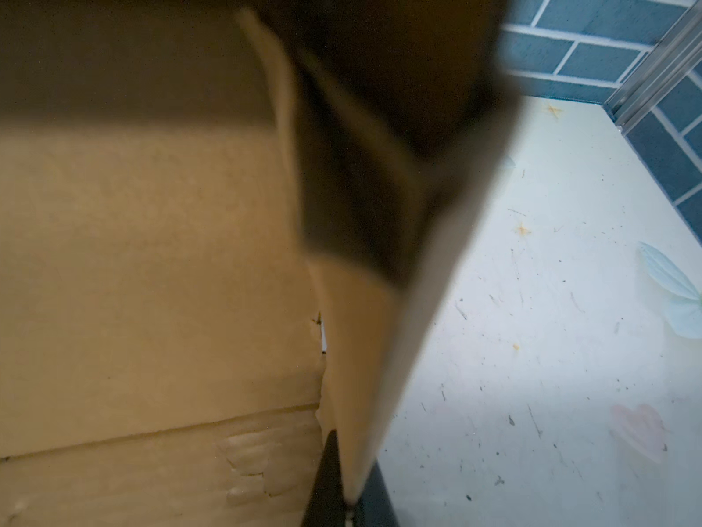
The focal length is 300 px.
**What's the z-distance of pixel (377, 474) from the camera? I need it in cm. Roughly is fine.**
That's 7 centimetres.

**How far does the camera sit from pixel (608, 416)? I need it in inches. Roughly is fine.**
8 inches from the camera.

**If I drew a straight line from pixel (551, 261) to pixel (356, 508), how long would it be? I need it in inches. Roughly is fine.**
Just about 10 inches.

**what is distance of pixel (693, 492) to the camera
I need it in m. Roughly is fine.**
It's 0.18 metres away.

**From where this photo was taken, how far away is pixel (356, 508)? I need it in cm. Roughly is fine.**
The camera is 7 centimetres from pixel (356, 508).

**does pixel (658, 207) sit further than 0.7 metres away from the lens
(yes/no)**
no

